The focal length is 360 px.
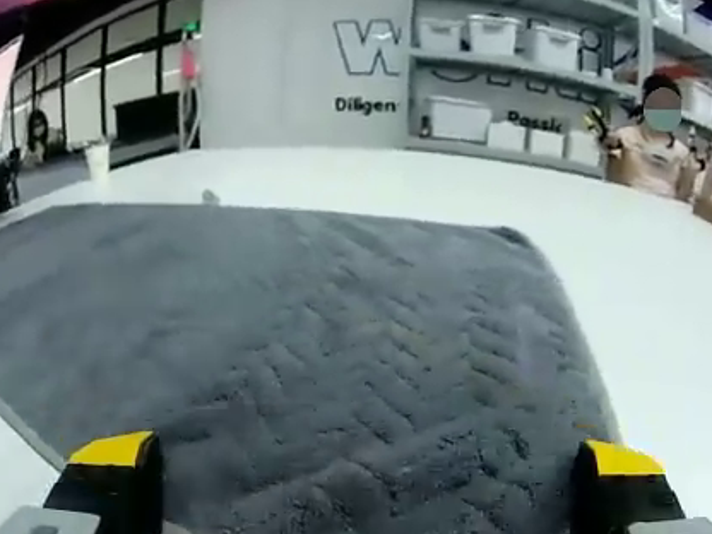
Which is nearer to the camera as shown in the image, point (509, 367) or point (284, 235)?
point (509, 367)

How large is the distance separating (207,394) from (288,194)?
37.5cm

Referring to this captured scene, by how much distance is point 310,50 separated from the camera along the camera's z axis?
242.4 cm

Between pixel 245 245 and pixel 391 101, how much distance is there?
2.536 metres

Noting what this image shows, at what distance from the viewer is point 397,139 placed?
8.503 ft

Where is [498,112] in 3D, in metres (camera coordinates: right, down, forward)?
(1.048, -1.149, 2.358)

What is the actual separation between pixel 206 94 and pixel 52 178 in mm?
1403

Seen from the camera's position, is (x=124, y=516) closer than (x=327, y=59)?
Yes

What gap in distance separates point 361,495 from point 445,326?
0.113m

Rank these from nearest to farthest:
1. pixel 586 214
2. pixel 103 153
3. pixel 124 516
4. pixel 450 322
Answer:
pixel 124 516
pixel 450 322
pixel 586 214
pixel 103 153

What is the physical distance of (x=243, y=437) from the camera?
12.3 centimetres

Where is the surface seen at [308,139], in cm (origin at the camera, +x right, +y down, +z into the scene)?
(-36.8, -100.4, 271.8)

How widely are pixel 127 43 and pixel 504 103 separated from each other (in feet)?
13.622

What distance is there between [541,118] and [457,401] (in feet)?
9.166

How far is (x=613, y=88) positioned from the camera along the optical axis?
1.564 meters

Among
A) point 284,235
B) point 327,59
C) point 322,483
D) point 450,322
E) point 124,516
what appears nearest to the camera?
point 124,516

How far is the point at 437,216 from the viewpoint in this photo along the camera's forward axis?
40.0 cm

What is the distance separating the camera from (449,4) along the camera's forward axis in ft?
6.757

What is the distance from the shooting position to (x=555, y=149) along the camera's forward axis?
2059mm

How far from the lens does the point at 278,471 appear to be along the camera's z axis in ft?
0.360

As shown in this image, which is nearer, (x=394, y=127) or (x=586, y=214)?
(x=586, y=214)

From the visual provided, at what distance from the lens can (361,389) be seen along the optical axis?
150 mm

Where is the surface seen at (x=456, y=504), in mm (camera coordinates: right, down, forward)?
(33, 78, 98)
